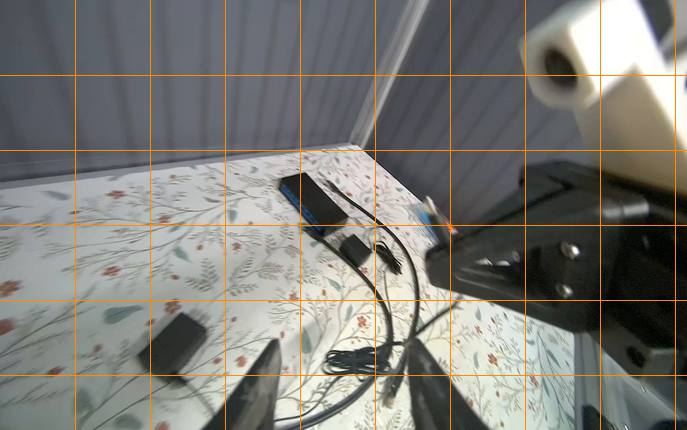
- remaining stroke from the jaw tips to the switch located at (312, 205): 0.36 meters
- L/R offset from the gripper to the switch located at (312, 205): Left 0.05 meters
